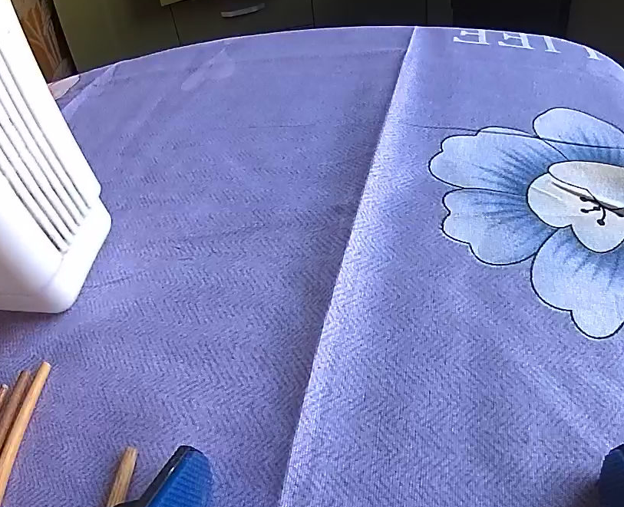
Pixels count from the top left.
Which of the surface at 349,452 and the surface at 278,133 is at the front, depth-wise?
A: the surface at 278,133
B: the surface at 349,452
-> B
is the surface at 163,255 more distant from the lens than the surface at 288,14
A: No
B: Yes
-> A
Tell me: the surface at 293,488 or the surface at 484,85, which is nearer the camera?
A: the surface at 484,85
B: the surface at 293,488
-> B
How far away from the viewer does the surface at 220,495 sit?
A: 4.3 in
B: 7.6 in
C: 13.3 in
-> A
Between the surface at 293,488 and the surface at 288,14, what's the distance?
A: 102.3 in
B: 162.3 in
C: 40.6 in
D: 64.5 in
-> D
